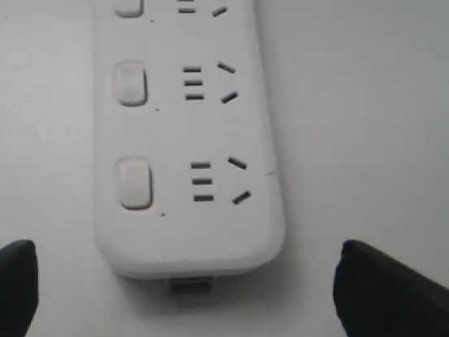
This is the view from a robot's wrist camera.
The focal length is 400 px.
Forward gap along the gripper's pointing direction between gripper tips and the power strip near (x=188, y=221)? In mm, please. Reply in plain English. The power strip: 28 millimeters.
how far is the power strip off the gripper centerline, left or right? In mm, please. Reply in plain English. I'd say 1 millimeter left.
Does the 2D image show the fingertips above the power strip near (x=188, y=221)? No.
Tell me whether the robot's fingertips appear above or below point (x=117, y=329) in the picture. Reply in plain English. In the picture, the robot's fingertips are above point (x=117, y=329).
